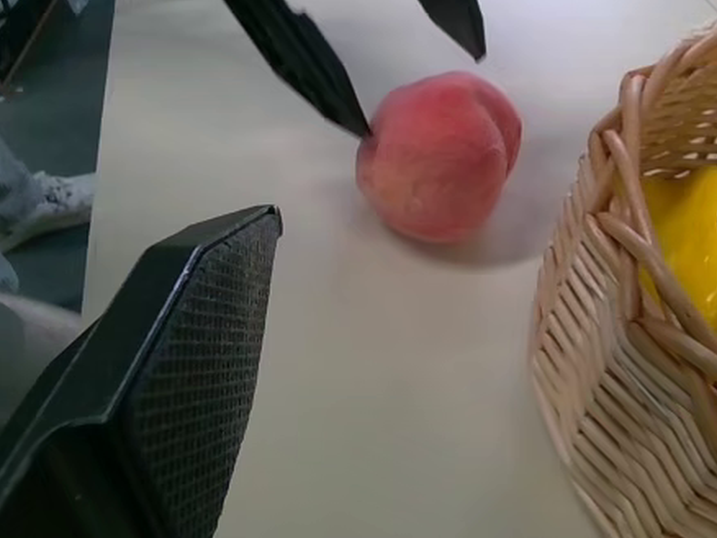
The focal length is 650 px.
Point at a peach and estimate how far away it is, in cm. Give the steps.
Position in the image: (439, 154)
Edges: (399, 233), (476, 78)
Apparent span = √((476 − 399)² + (233 − 78)²) = 173 px
Actual span ≈ 6.8 cm
Distance from the camera = focal length × actual span / apparent span = 650 × 6.8 / 173 = 25.5 cm
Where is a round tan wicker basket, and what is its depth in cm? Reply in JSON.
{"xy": [686, 465], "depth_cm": 14.9}
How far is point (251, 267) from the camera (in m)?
0.089
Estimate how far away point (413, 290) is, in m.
0.254
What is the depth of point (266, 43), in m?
0.236
